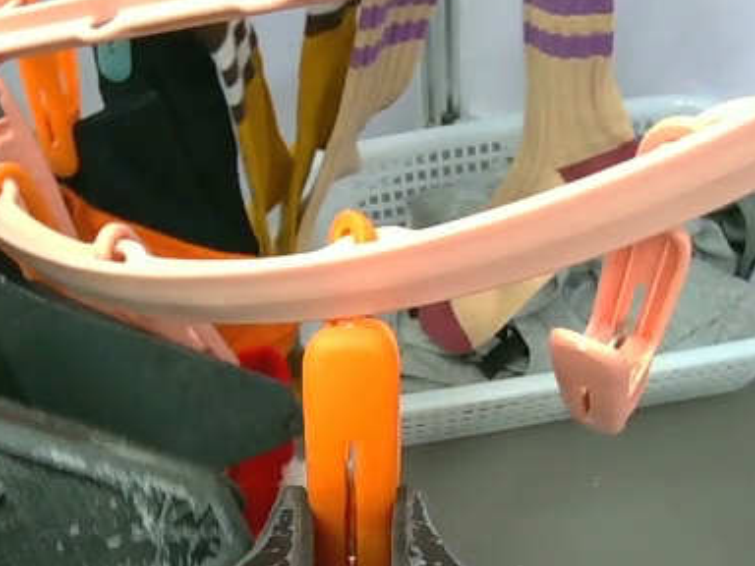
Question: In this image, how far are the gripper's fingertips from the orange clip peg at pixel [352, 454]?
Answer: 1 inch

